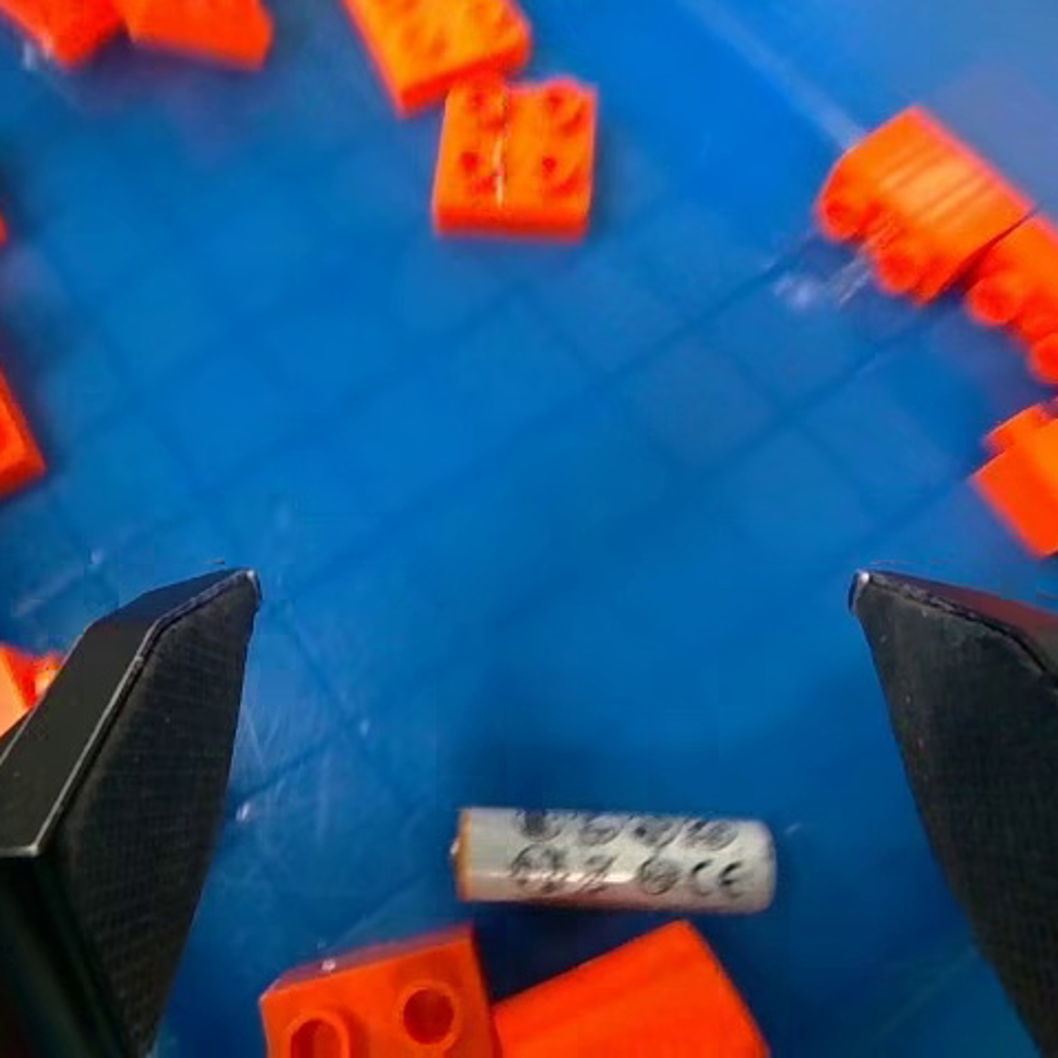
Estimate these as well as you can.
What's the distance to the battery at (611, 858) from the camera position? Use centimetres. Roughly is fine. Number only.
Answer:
13
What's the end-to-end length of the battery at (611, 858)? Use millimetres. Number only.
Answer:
48
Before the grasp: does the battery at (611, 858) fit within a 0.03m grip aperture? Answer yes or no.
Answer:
yes
